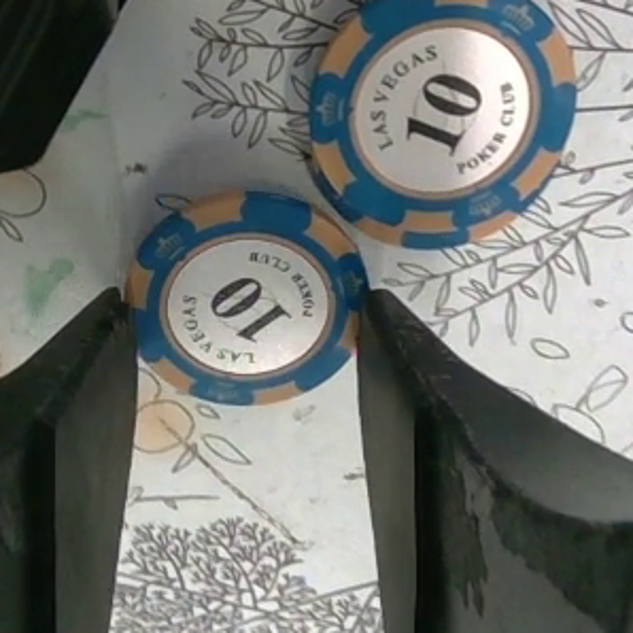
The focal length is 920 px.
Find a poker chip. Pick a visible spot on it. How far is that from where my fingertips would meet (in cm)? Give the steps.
Where the fingertips would meet: pixel (247, 313), depth: about 14.9 cm
Poker chip: pixel (440, 98), depth: about 13.6 cm
Forward = object depth - fingertip depth = 13.6 - 14.9 = -1.3 cm
Right of the fingertips: about 2.9 cm
Down from the fingertips: about -3.3 cm
Distance = sqrt(forward^2 + right^2 + down^2) = sqrt((-1.3)^2 + 2.9^2 + (-3.3)^2) = 4.6 cm
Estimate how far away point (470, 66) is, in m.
0.134
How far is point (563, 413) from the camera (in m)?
0.170
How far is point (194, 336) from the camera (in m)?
0.150
